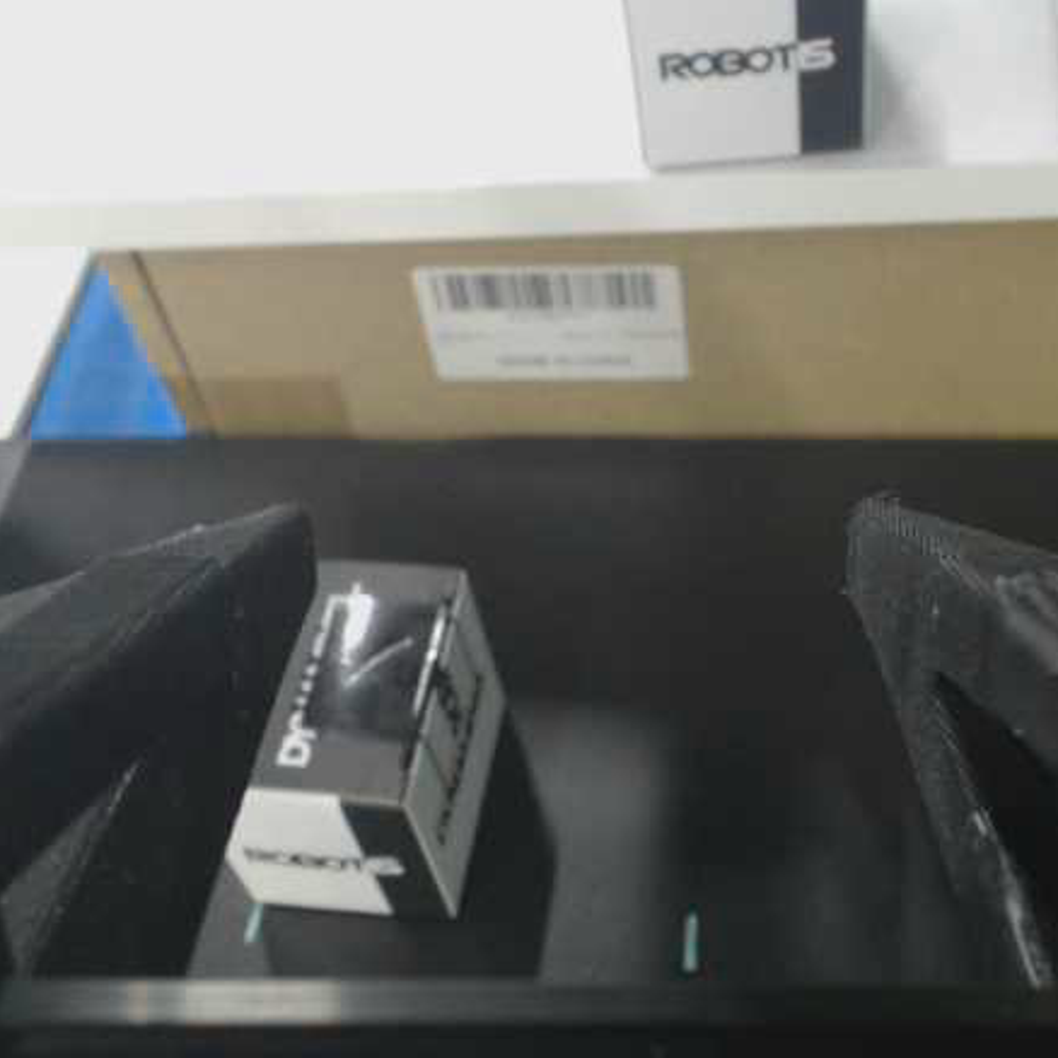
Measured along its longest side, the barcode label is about 70 mm.
